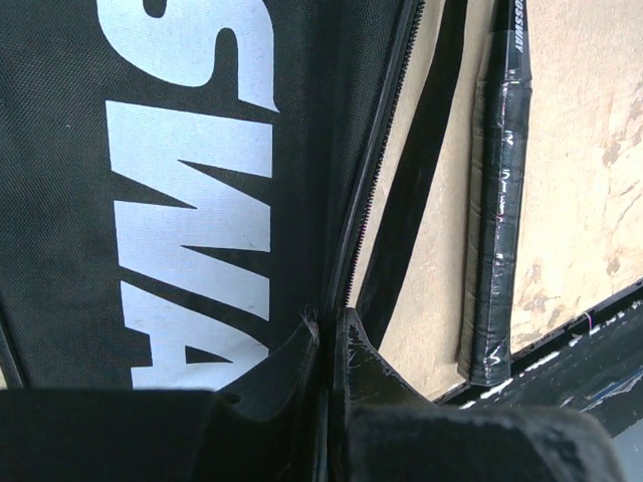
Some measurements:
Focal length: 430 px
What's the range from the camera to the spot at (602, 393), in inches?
The z-distance from the camera to the spot at (602, 393) is 12.0 inches.

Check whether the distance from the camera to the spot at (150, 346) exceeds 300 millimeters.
No

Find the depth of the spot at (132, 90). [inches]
Along the camera's viewing axis, the spot at (132, 90) is 6.1 inches out.

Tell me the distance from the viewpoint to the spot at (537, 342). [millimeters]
In camera coordinates, the spot at (537, 342) has a depth of 273 millimeters.

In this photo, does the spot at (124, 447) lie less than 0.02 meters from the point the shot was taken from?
No

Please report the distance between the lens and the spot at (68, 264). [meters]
Seen from the camera, the spot at (68, 264) lies at a depth of 0.167 meters.

